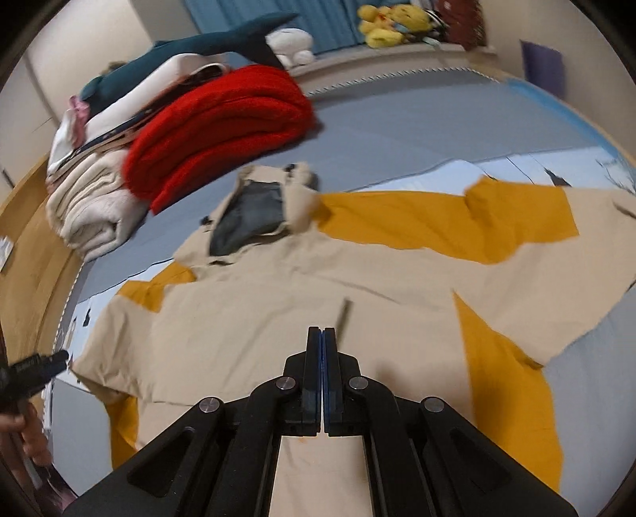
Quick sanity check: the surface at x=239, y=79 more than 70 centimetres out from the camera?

no

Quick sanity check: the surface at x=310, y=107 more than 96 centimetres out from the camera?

no

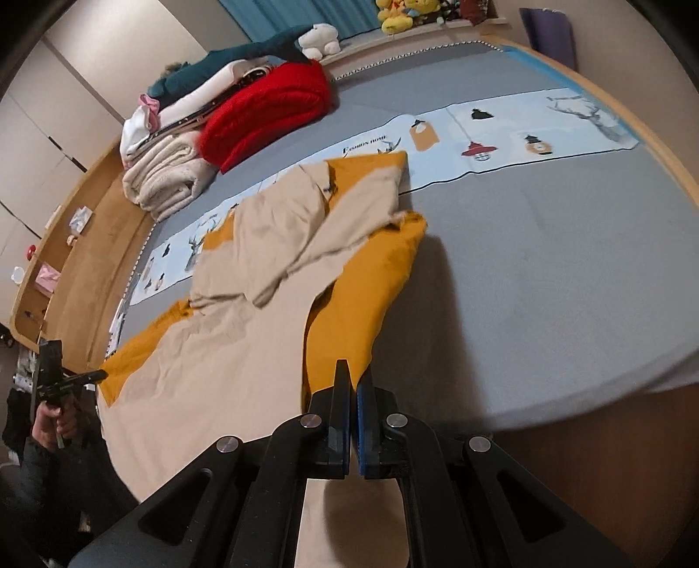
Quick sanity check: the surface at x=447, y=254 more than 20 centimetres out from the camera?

yes

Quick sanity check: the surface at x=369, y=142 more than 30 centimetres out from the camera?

yes

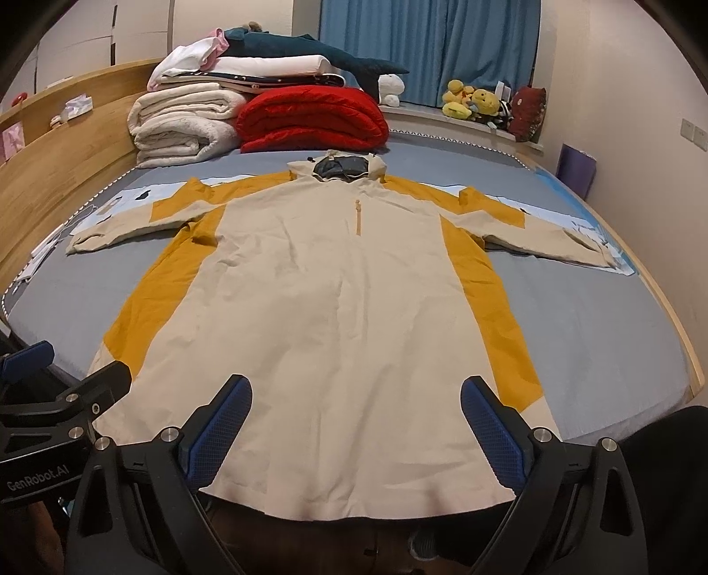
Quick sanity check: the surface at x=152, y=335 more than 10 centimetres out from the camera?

yes

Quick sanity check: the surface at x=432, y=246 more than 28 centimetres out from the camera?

yes

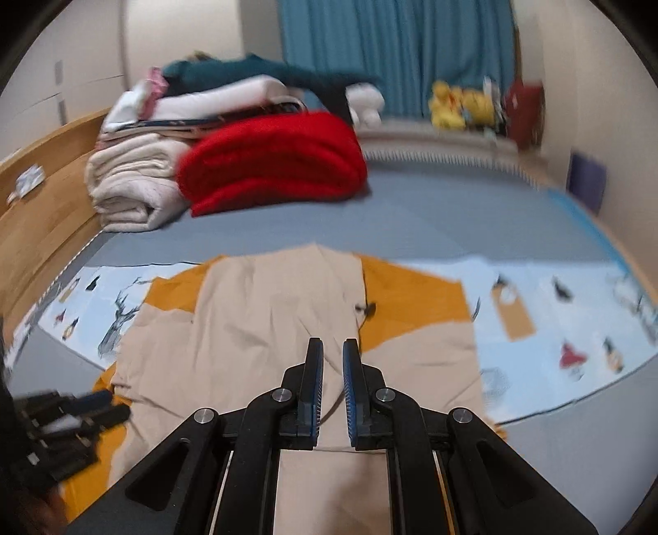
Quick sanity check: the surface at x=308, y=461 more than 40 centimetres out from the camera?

no

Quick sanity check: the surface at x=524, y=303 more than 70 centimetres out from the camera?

no

